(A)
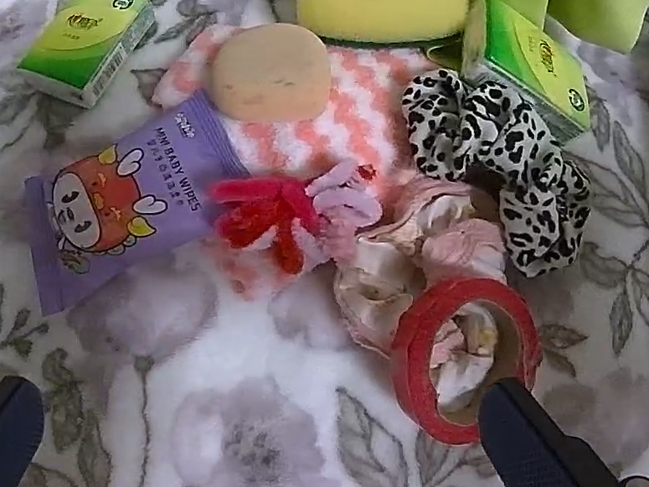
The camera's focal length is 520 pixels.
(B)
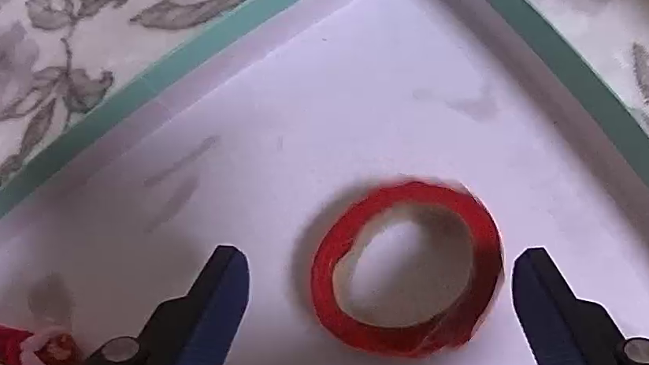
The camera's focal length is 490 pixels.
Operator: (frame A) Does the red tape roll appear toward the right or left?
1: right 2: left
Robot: 1
